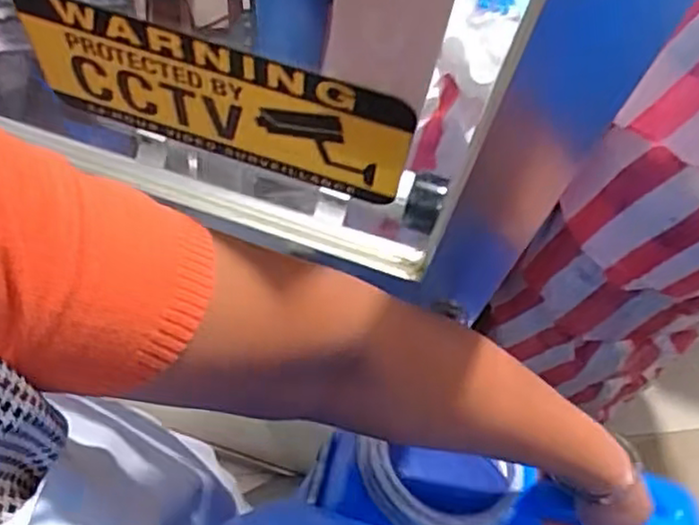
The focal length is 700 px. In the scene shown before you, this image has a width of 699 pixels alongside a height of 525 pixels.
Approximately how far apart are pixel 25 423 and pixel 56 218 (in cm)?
6.9

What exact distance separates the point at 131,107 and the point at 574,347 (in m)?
0.823

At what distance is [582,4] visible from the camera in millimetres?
286

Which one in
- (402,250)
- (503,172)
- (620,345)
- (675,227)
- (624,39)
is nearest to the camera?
(624,39)

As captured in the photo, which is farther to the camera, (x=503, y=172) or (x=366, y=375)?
(x=503, y=172)

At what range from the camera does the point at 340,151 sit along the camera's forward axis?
0.399 meters

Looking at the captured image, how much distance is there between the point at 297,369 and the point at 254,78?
0.513ft

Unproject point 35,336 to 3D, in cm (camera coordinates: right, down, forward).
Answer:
(-10.1, 2.4, 22.0)

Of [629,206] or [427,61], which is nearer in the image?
[427,61]

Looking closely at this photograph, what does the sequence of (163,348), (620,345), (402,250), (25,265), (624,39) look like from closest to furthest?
1. (25,265)
2. (163,348)
3. (624,39)
4. (402,250)
5. (620,345)

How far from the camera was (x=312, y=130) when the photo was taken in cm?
39.0

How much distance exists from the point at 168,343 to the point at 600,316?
846 mm

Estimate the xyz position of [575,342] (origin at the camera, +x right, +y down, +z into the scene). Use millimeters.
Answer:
(335, 120, 1056)

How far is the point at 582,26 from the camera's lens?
30.0cm

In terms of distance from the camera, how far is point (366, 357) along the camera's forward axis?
12.98 inches

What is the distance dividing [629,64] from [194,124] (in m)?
0.240

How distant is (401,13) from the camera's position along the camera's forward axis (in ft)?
1.035

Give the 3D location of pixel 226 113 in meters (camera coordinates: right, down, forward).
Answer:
(-0.071, -0.086, 0.403)

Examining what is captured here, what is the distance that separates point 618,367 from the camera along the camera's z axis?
107.2 cm

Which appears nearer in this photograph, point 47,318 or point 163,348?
point 47,318

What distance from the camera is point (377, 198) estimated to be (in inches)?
16.81

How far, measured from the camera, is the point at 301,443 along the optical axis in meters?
0.951

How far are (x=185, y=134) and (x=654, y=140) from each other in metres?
0.528
